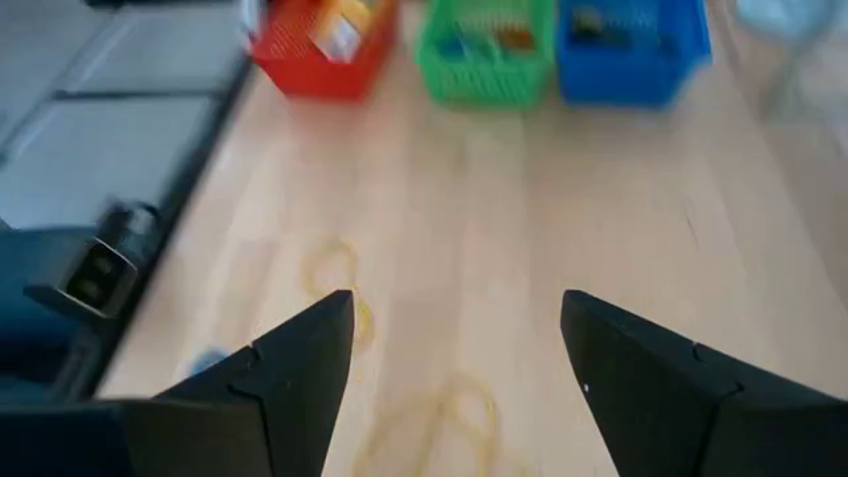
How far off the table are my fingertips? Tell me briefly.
I'd estimate 166 mm.

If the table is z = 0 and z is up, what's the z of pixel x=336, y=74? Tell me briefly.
It's 29 mm up.

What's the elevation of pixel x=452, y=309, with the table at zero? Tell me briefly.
Its height is 0 mm.

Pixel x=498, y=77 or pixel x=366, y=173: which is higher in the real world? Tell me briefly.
It's pixel x=498, y=77.

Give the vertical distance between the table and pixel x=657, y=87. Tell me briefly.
It's 25 mm up.

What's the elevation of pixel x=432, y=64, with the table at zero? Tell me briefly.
Its height is 49 mm.

